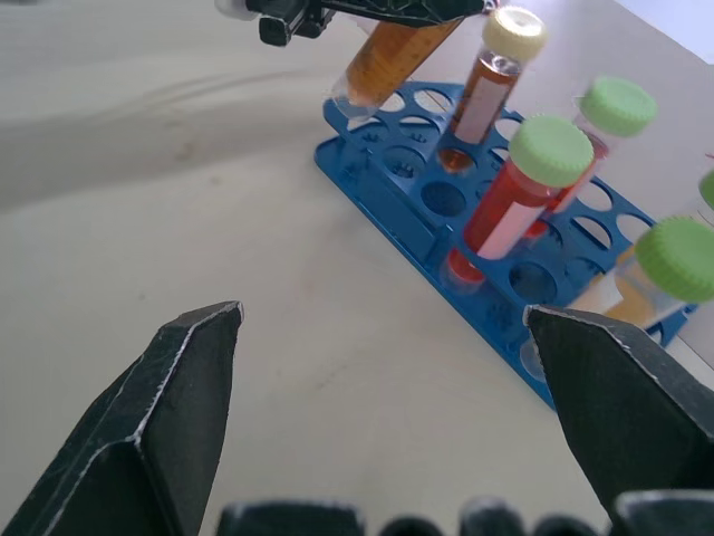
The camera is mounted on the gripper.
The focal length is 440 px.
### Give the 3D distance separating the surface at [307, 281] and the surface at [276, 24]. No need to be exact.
5 inches or so.

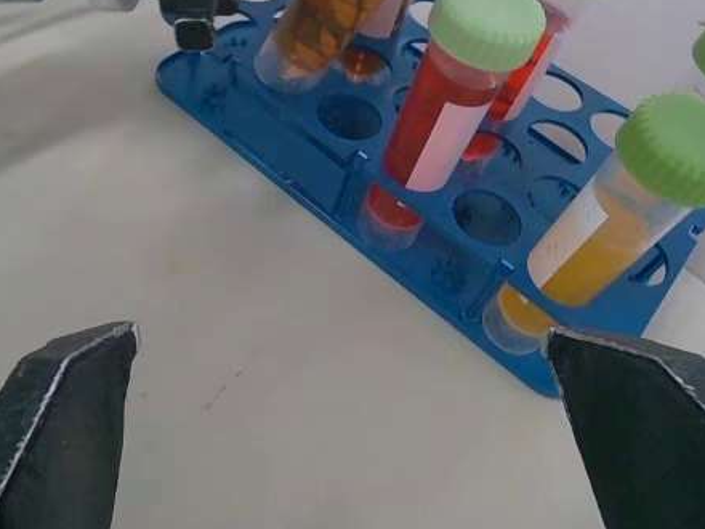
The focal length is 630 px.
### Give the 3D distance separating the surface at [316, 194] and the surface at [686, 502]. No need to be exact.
9 inches or so.

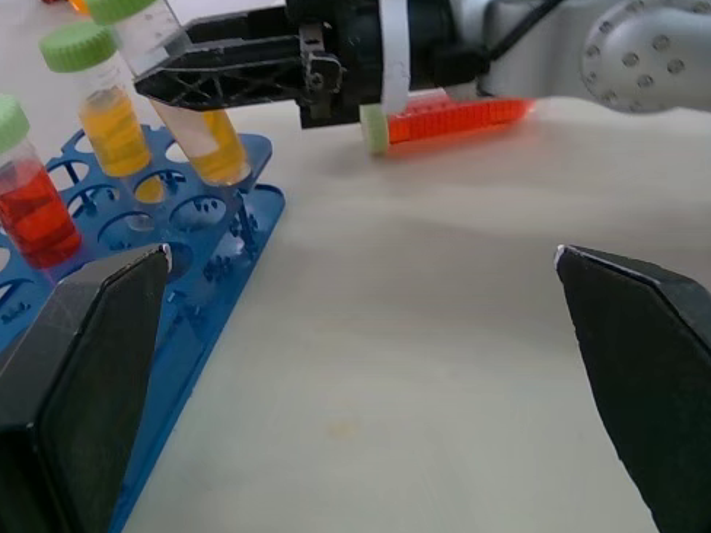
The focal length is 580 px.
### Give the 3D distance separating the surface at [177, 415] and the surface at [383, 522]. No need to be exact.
4 inches or so.

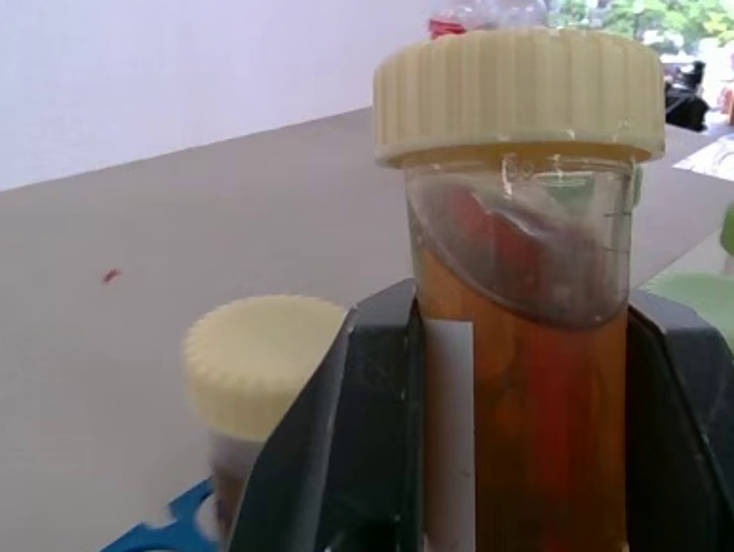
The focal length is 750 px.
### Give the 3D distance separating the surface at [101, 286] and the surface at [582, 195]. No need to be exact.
15 inches or so.

